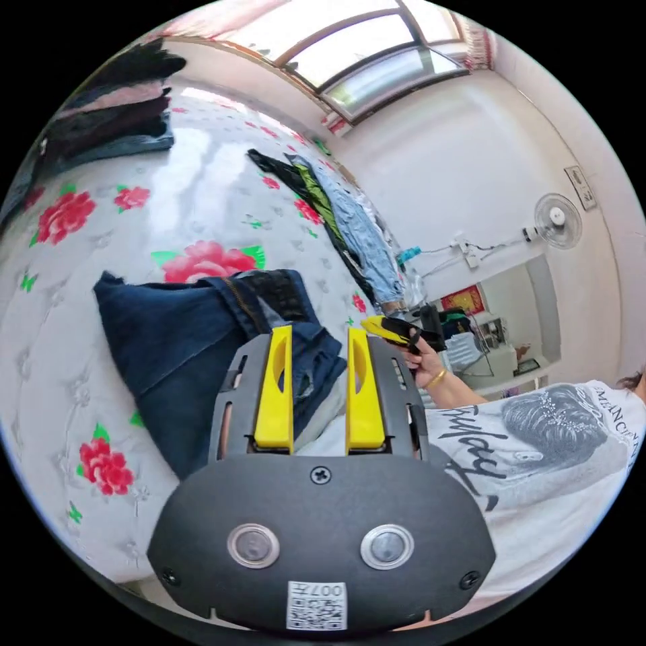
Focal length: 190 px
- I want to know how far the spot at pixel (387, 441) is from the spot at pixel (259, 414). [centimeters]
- Around 5.2 cm.
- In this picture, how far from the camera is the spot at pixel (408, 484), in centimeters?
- Around 4.2 cm.
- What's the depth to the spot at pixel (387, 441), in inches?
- Around 2.5 in.
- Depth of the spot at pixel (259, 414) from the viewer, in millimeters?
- Around 69 mm.
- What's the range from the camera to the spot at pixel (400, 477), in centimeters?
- Around 4.4 cm.
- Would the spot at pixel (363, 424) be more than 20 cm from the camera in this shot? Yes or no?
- No.
